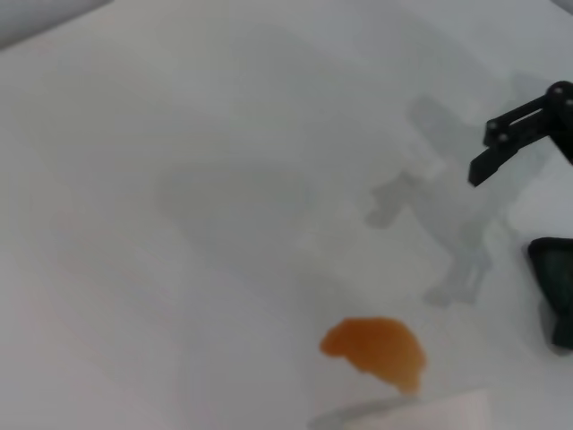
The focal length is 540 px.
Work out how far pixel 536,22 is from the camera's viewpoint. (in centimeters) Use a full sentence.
The distance between the lens and pixel 536,22 is 65.1 centimeters.
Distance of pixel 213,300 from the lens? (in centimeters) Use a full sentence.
In camera coordinates, pixel 213,300 has a depth of 31.0 centimeters.
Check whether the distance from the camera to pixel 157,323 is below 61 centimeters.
Yes.
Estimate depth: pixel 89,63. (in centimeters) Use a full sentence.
The camera sees pixel 89,63 at a depth of 38.3 centimeters.
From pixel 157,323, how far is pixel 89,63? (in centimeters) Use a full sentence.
The vector from pixel 157,323 to pixel 89,63 has a length of 20.0 centimeters.
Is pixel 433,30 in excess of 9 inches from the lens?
Yes.
